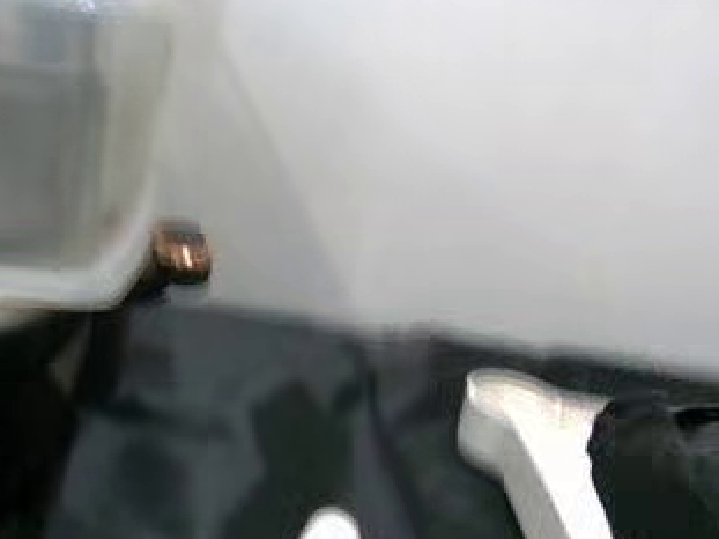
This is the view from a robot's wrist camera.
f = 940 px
In this photo, does the spot at pixel column 24, row 234 lie less than 70 centimetres from the point the shot was taken from? (yes/no)
=> yes
Is the spot at pixel column 285, row 378 or is the spot at pixel column 123, row 493 the farther one from the camera?
=> the spot at pixel column 285, row 378
Say the depth of the spot at pixel column 119, row 387. In centimetres, please. Roughly is fine. Write numbers in words.
=> fifty-four centimetres
Say the depth of the spot at pixel column 255, row 105. In centimetres, please. Roughly is fine. Write numbers in words.
=> sixty-five centimetres
Work out how far the spot at pixel column 65, row 470 is from the camera's viewpoint. In centimetres, please. Roughly is fine. Write numbers in words.
=> forty-four centimetres
